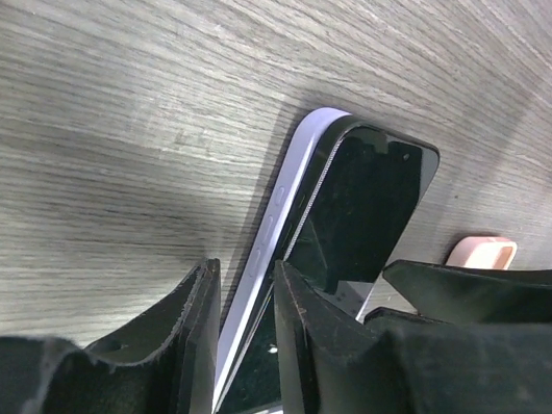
Where in the image do you see a phone, and how far from the camera (in m)?
Answer:
(358, 206), 0.16 m
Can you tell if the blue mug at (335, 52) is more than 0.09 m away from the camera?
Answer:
I'd need a view that shows the blue mug, and this one doesn't.
